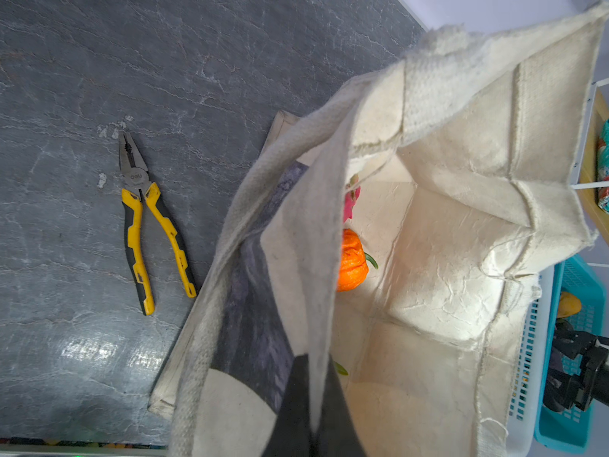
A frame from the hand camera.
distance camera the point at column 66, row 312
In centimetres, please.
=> Roughly 25.4 centimetres.
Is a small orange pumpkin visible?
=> Yes.
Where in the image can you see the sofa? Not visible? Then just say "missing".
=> missing
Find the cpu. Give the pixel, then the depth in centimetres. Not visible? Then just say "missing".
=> missing
